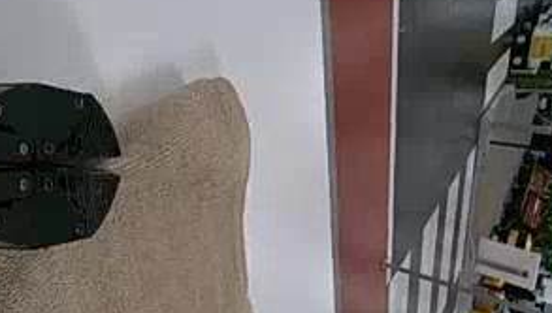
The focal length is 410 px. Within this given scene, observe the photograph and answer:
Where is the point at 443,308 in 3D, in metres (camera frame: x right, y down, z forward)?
(2.337, 2.126, 5.750)

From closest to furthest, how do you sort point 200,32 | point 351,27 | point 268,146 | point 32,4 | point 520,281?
1. point 32,4
2. point 200,32
3. point 268,146
4. point 351,27
5. point 520,281

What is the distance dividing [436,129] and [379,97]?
5.475 feet

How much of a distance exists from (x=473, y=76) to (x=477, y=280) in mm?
4097

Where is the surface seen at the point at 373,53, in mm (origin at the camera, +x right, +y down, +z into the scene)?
(591, -624, 2525)

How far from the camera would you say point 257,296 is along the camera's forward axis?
38.4 cm

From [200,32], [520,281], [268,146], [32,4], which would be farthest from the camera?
[520,281]

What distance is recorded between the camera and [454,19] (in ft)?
13.359

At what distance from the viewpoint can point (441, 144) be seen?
4399 mm

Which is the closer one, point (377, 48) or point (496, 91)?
point (377, 48)

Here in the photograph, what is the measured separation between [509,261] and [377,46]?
18.048ft

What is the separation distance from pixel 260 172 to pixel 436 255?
5075mm

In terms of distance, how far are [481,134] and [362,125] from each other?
438.5cm

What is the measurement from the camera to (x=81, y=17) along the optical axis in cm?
22.8

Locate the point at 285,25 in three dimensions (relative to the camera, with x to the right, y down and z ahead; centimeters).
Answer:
(0.7, -11.0, 34.5)

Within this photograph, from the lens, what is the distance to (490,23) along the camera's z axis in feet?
18.370

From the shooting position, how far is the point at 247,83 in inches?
12.70

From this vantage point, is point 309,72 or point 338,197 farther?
point 338,197

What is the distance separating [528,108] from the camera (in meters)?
8.222

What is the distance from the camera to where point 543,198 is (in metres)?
10.287

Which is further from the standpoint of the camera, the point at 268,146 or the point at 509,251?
the point at 509,251

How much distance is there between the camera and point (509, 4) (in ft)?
21.376

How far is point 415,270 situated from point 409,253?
378 mm
